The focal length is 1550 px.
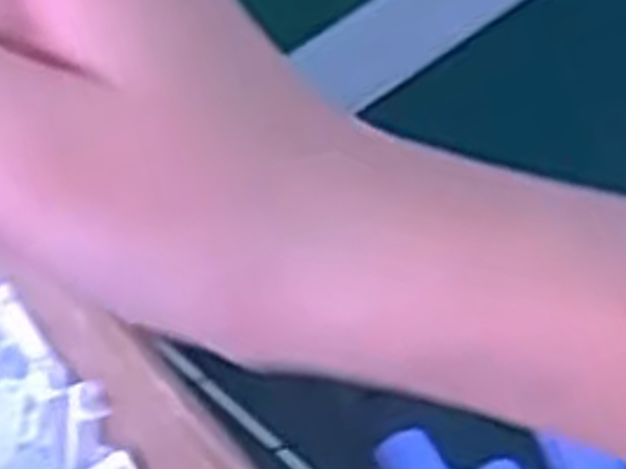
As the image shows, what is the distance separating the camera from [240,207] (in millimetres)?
226

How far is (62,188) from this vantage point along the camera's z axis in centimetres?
21.3

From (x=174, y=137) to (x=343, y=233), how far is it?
0.031 m

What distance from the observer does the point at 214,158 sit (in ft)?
0.730

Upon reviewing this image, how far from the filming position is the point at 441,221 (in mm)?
240

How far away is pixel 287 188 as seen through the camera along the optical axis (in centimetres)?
22.9

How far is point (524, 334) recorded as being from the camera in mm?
247

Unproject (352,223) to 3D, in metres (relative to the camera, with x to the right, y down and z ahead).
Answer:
(0.006, -0.002, 0.234)

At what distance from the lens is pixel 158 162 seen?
0.218m

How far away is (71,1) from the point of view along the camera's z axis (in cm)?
21.6

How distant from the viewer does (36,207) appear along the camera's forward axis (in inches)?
8.38

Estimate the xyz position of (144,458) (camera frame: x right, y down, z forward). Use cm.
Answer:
(-4.6, 6.1, 42.7)

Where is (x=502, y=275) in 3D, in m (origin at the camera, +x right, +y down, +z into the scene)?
(0.029, 0.006, 0.243)
